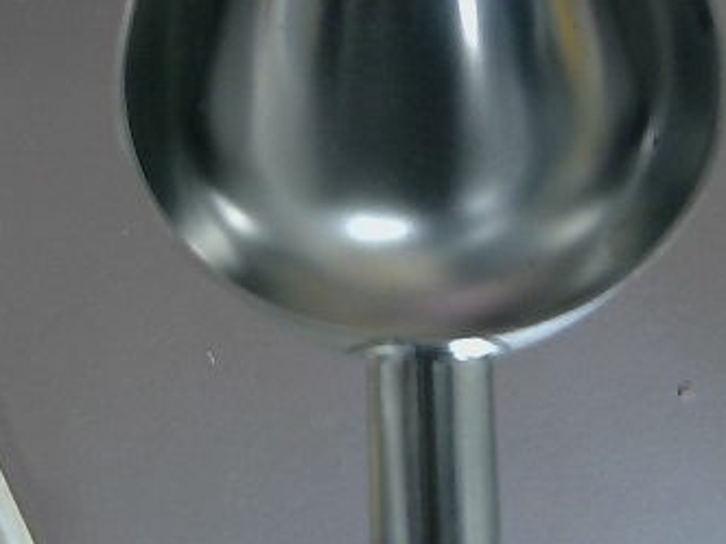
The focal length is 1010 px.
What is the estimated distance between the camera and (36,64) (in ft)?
1.17

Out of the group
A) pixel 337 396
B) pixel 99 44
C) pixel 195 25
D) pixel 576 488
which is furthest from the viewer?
pixel 576 488

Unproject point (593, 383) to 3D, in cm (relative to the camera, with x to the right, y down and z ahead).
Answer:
(9.4, 4.5, 42.2)

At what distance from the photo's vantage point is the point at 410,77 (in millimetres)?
135

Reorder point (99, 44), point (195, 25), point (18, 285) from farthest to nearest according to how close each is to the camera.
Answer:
point (18, 285)
point (99, 44)
point (195, 25)

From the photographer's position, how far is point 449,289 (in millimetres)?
131

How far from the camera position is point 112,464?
40.6cm

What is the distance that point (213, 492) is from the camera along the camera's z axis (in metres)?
0.41

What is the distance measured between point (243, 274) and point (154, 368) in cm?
26.8

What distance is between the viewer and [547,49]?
139 mm

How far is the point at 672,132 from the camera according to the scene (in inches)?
5.72

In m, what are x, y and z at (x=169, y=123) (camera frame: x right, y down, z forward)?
(-0.028, -0.022, 0.145)

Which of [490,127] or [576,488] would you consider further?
[576,488]

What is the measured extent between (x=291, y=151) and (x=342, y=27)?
0.73 inches

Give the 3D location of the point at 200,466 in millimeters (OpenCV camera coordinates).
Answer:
(-65, 77, 411)

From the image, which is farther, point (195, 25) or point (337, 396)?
point (337, 396)

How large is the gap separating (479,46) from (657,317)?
0.30 m

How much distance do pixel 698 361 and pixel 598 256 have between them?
307 millimetres

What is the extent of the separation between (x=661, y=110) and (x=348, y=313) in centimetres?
5.5

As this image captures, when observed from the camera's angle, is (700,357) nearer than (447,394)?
No

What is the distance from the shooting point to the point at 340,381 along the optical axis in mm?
407

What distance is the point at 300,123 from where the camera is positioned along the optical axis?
0.14 metres
